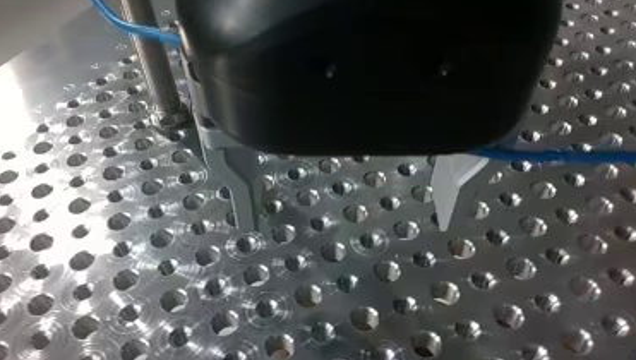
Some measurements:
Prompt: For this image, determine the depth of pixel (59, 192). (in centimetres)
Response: Around 21.1 cm

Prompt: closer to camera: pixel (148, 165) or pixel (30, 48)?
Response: Pixel (148, 165)

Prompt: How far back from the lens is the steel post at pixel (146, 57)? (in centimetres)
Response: Around 21.6 cm

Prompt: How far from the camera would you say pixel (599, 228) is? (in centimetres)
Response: Around 18.7 cm

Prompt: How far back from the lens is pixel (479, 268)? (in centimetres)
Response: Around 17.8 cm

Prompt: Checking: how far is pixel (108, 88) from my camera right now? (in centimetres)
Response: Around 26.0 cm

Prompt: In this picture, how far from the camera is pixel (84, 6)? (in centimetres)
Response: Around 32.5 cm

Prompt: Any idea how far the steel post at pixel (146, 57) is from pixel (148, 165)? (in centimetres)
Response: Around 4.5 cm

